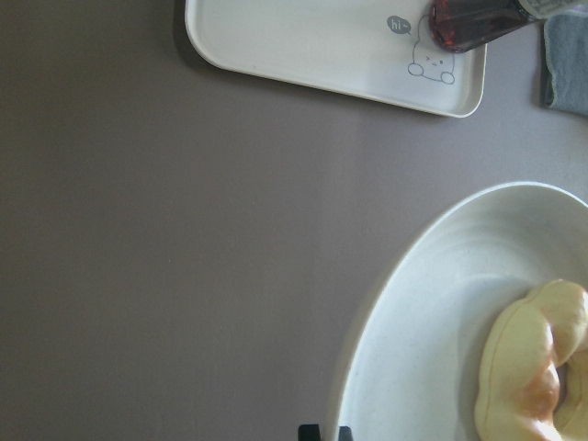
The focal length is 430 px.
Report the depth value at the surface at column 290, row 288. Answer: 0.386 m
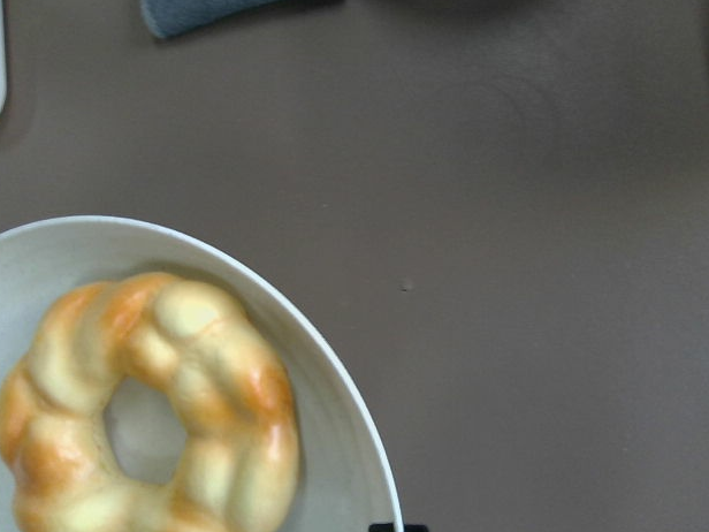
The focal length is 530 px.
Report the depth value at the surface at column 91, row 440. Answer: 0.194 m
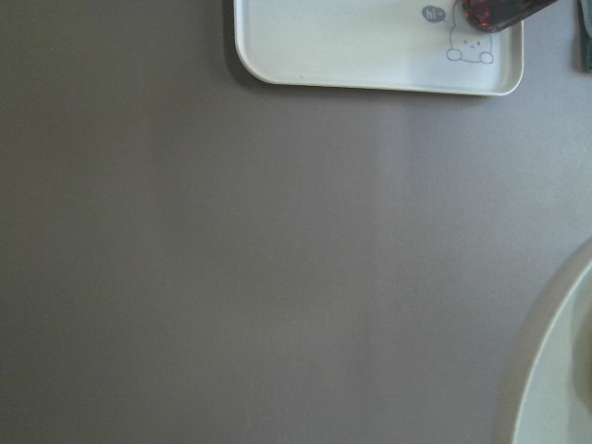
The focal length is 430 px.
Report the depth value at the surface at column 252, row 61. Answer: 0.364 m
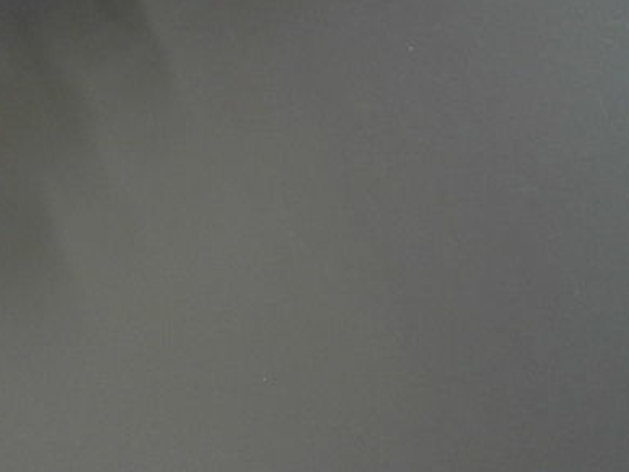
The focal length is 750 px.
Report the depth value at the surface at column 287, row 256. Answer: 0.426 m
